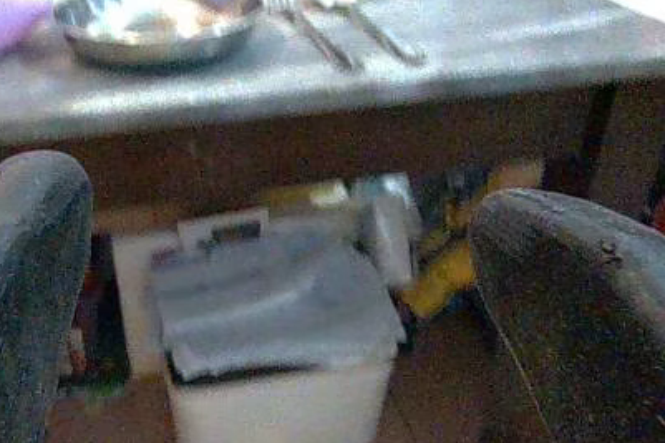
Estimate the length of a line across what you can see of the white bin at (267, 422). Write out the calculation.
Actual size ≈ 29.6 cm
Edge pixels: (176, 432), (381, 410)
Size in the image = √((381 - 176)² + (432 - 410)²) = 206 px
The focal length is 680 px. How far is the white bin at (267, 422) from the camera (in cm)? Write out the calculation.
Depth = focal length × actual size / size in the image = 680 × 29.6 / 206 = 97.7 cm
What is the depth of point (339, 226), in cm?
106.5
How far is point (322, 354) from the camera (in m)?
0.88
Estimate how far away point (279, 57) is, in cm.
48.0
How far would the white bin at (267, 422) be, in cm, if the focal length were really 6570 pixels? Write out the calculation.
Depth = focal length × actual size / size in the image = 6570 × 29.6 / 206 = 944.0 cm
